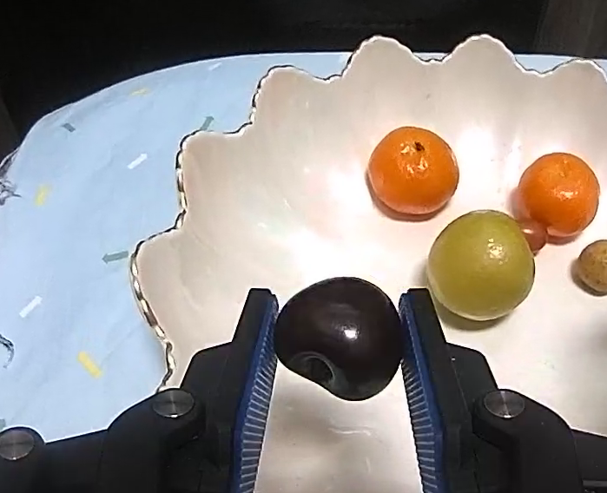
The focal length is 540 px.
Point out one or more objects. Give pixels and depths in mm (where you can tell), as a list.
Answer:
- small red fruit (533, 234)
- green fruit (481, 265): 206 mm
- small brown fruit (601, 266): 225 mm
- light blue cloth (67, 204): 288 mm
- dark plum (340, 338): 107 mm

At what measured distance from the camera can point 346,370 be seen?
108 mm

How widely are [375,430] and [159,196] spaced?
175mm

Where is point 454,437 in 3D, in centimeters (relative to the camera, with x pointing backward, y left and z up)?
(-7.6, -2.2, -3.0)

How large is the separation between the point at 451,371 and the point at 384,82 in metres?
0.215

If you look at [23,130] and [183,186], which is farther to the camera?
[23,130]

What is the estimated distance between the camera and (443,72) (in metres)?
0.277

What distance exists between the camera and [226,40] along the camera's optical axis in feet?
1.590

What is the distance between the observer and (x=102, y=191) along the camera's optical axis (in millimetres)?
296

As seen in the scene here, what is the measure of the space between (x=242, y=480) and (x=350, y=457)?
0.131 metres

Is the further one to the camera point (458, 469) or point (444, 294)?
point (444, 294)

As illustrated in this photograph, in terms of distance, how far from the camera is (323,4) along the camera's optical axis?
0.457 metres

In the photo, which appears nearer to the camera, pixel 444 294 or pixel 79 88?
pixel 444 294

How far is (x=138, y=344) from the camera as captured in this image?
0.237 m

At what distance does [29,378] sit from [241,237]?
0.407 ft

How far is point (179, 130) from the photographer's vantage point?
32.9 cm

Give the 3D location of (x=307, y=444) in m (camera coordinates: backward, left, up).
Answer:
(-0.194, -0.001, -0.076)

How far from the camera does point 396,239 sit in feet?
0.872
